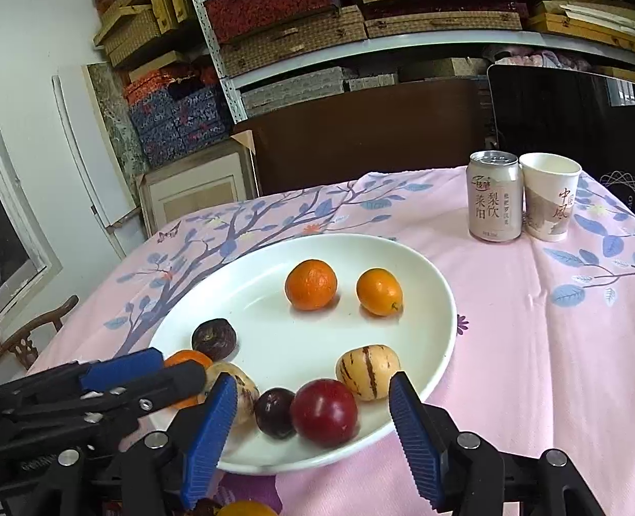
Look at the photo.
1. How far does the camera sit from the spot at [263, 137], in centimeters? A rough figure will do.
114
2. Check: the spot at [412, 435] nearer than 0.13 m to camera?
yes
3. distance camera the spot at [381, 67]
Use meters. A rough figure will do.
1.03
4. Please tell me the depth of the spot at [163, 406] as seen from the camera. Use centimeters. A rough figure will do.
12
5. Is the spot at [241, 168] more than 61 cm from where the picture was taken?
yes
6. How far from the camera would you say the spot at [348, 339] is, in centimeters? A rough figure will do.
25
